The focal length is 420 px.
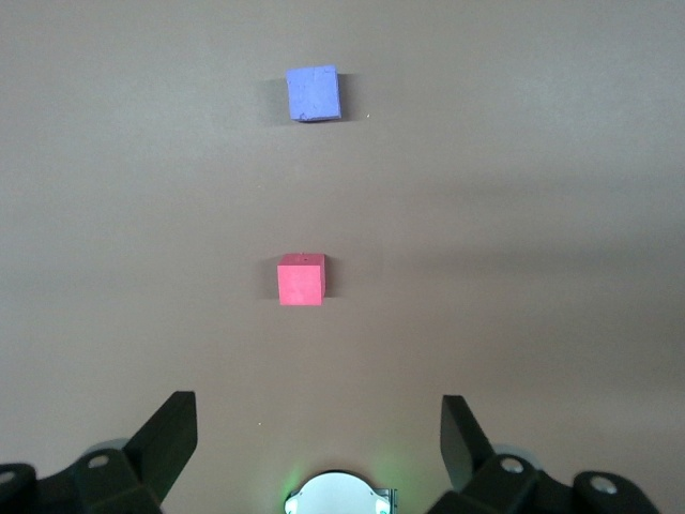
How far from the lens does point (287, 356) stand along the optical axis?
26.65 inches

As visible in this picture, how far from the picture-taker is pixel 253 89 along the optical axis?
1.861 feet

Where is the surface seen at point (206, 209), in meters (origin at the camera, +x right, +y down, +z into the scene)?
(-0.208, -0.078, 0.615)

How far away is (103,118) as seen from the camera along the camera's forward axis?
584 millimetres

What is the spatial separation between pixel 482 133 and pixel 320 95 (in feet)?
0.754

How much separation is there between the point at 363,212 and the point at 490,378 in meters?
0.343

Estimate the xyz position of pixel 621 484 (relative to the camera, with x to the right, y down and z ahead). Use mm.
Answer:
(64, 51, 95)

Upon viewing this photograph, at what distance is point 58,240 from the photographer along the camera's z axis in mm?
636

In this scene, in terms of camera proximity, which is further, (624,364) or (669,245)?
(624,364)

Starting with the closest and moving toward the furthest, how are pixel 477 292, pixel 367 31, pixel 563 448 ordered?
pixel 367 31
pixel 477 292
pixel 563 448

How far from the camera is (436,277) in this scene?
2.073 ft

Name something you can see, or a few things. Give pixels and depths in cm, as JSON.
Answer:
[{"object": "purple-blue cube", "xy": [314, 93], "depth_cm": 51.1}, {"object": "red-pink cube", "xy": [301, 280], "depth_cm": 57.9}]

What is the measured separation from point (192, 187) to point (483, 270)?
0.450 meters

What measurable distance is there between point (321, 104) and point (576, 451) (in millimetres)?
701

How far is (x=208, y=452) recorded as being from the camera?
736 mm

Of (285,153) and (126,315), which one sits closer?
(285,153)

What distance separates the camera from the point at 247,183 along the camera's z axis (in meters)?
0.603

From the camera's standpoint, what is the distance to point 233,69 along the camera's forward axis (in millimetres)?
561
